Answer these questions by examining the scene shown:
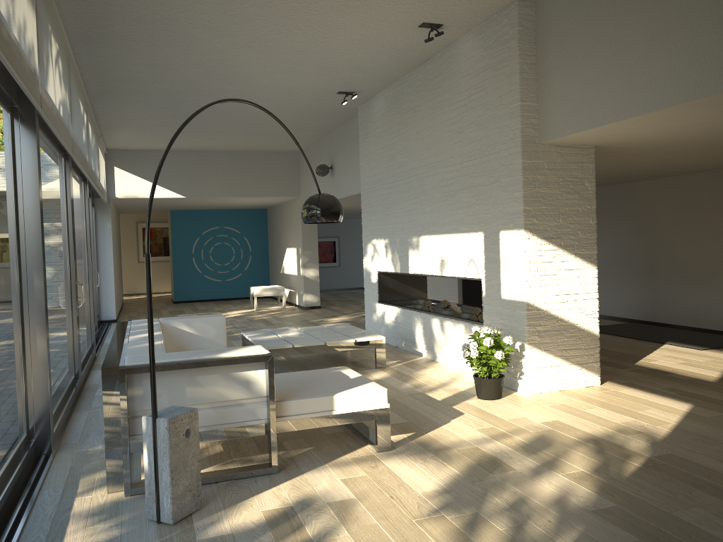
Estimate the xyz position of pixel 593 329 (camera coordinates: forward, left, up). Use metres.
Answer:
(5.07, -1.88, -0.54)

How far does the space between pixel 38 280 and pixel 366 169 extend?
4963 mm

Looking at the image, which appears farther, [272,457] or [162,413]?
[272,457]

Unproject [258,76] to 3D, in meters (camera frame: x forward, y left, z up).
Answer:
(6.68, 1.10, 1.99)

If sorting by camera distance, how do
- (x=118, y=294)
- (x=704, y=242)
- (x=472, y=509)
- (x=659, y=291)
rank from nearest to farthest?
(x=472, y=509), (x=704, y=242), (x=659, y=291), (x=118, y=294)

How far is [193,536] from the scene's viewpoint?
8.70 feet

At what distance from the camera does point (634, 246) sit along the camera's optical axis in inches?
340

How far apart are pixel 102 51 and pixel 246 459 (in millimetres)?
4068

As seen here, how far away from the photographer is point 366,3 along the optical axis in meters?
4.77

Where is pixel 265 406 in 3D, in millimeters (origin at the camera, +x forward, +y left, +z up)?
(3422, 527, -787)

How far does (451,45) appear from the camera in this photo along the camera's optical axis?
5.80m

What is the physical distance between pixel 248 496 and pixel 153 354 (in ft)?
2.88

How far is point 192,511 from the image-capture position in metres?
2.87

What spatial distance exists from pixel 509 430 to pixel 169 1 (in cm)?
386

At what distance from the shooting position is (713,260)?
7.45m

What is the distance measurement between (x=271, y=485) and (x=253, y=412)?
1.32 ft

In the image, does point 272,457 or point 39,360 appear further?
point 39,360

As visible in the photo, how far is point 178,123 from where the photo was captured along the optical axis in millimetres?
8944

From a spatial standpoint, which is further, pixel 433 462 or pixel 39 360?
pixel 39 360

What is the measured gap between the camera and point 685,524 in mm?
2604

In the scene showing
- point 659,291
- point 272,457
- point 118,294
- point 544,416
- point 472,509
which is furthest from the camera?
point 118,294

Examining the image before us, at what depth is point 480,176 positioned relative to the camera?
17.7 feet

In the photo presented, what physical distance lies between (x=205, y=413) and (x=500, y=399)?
94.6 inches
